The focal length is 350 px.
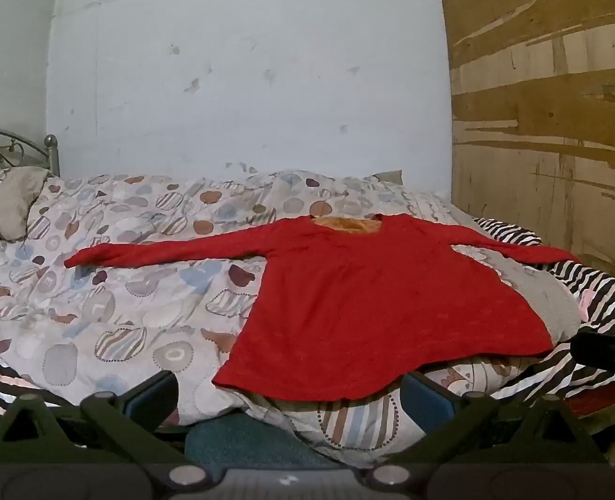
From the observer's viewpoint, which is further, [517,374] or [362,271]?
[362,271]

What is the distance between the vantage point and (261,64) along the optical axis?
65.07 inches

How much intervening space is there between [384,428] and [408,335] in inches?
4.01

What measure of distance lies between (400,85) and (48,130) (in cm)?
208.1

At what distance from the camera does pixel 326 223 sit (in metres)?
0.778

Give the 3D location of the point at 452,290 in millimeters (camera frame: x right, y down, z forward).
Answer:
(196, 50, 439)

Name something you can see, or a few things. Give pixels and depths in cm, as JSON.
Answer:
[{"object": "patterned quilt", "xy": [108, 302], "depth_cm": 48.5}]

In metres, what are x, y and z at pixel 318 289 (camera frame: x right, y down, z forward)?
(0.016, 0.055, 0.491)

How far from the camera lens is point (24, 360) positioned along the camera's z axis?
0.367 meters

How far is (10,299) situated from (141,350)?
470mm

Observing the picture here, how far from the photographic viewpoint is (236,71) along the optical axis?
1.656 metres

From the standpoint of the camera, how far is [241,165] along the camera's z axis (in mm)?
1786

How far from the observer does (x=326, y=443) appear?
294mm

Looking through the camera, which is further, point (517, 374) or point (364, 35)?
point (364, 35)

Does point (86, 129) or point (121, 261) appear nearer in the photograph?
point (121, 261)

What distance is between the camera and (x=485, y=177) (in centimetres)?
146.3

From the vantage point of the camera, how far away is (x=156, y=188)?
96.7 cm

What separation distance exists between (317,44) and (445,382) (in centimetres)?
181.4
